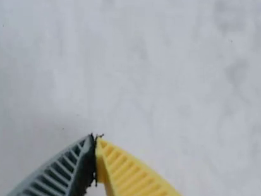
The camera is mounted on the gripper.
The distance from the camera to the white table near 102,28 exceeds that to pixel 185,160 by 0.032 meters.
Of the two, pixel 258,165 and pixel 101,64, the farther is pixel 101,64.
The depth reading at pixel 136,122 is 0.159 meters.
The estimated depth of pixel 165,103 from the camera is 0.160 meters.
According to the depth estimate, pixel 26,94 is 0.173 meters from the camera.
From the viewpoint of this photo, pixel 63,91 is 0.171 meters away.
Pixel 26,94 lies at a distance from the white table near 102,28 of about 0.063 meters.
